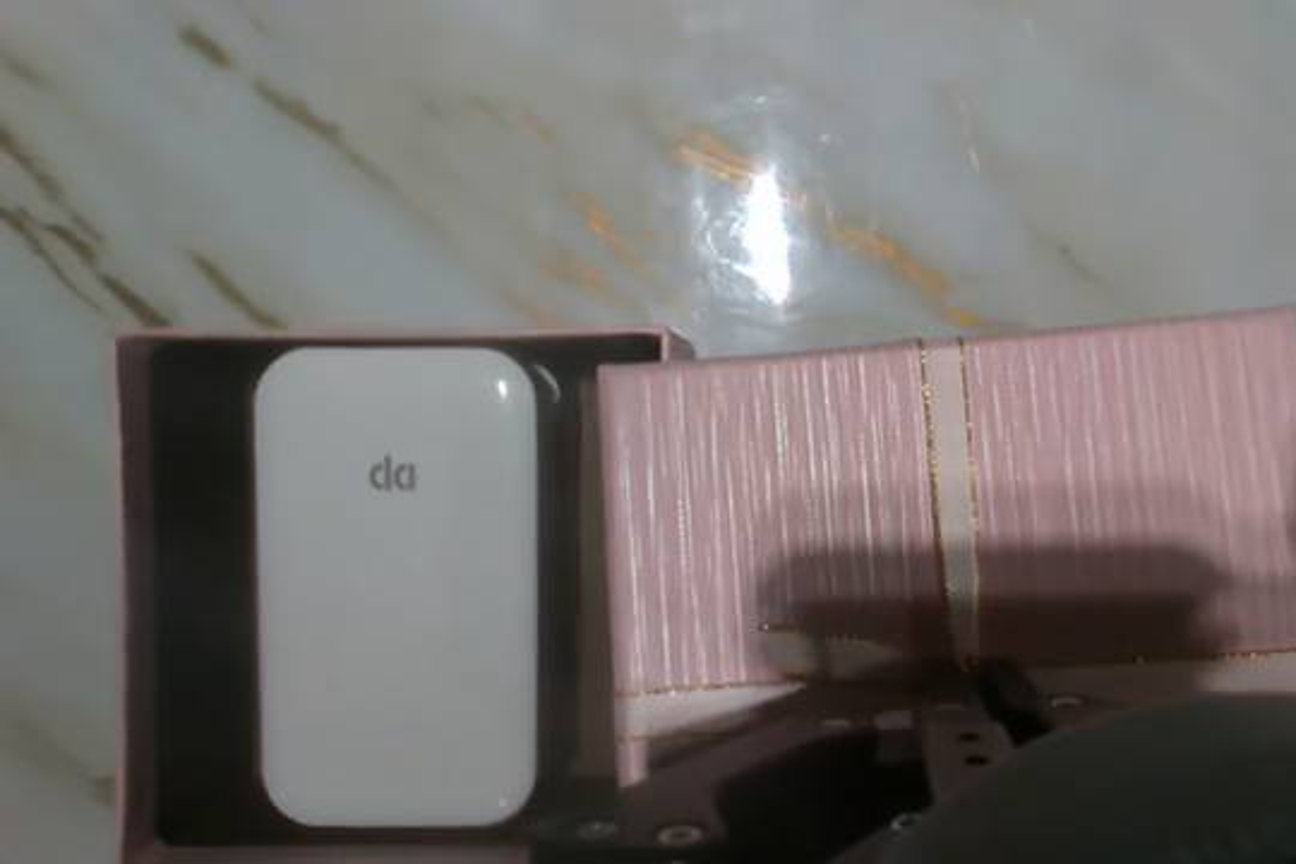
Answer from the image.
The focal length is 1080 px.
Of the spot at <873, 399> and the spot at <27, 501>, the spot at <27, 501> is lower.
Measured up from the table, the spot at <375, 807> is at 0.073m.
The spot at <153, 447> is 0.058m above the table.
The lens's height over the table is 0.356m.
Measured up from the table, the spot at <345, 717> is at 0.074m.
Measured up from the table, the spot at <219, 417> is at 0.045m.
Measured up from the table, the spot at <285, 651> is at 0.075m.
